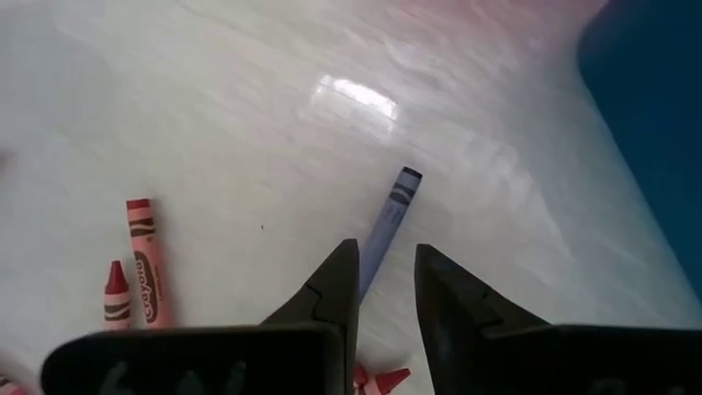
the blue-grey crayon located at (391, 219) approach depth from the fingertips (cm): 3
